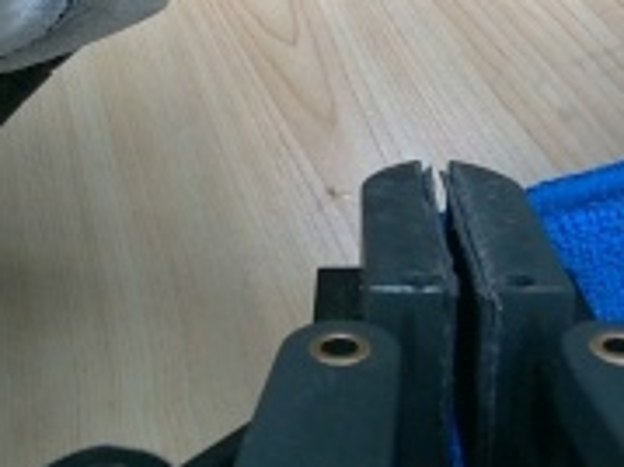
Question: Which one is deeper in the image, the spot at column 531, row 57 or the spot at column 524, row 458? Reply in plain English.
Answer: For the spot at column 524, row 458 versus the spot at column 531, row 57, the deeper object is the spot at column 531, row 57.

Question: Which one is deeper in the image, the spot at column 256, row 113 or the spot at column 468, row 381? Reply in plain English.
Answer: For the spot at column 468, row 381 versus the spot at column 256, row 113, the deeper object is the spot at column 256, row 113.

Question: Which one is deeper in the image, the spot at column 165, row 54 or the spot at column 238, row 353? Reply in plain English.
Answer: For the spot at column 238, row 353 versus the spot at column 165, row 54, the deeper object is the spot at column 165, row 54.

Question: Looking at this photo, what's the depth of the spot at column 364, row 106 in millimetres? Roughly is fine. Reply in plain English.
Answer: The spot at column 364, row 106 sits 253 millimeters from the camera.

